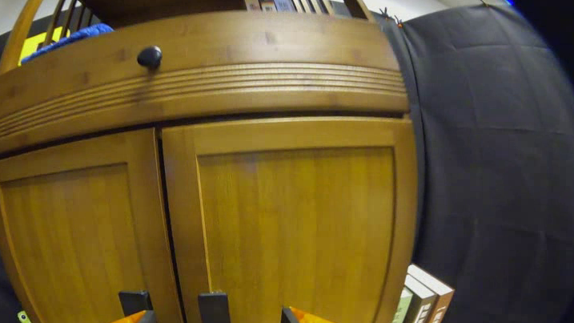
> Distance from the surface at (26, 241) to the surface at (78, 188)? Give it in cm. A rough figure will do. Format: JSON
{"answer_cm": 13}
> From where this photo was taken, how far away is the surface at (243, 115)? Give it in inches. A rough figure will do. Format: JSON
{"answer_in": 10}
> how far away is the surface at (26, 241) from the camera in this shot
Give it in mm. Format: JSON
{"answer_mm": 174}
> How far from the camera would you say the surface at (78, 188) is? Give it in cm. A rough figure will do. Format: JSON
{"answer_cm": 20}
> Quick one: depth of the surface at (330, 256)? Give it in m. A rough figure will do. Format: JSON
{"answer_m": 0.26}
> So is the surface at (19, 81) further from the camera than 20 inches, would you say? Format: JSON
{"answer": false}
